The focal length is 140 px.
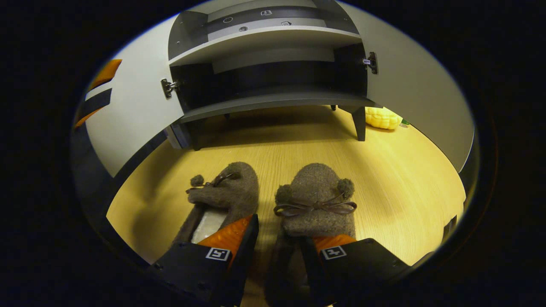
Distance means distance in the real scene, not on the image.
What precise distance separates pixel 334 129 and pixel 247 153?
10.40 inches

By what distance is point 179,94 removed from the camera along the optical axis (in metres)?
0.269

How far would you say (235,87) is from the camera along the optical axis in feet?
1.553

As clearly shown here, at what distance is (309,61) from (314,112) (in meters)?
0.240

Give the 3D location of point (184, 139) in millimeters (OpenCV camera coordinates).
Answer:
(-302, -68, 384)

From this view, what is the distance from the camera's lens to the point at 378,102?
0.199 m

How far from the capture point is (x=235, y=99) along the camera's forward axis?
0.328 metres

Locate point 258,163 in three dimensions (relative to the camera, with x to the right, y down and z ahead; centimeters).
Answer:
(-3.4, 1.6, 30.3)

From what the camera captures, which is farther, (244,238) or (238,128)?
(238,128)

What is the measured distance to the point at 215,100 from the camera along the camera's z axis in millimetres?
375

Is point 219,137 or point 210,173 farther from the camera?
point 219,137

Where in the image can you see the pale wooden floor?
[405, 170]

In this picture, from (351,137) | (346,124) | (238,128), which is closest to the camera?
(351,137)

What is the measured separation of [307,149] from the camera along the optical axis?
318mm

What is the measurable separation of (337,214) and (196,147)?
0.422 metres

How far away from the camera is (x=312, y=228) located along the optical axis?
98mm

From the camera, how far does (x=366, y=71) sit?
0.196m

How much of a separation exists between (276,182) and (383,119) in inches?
15.95
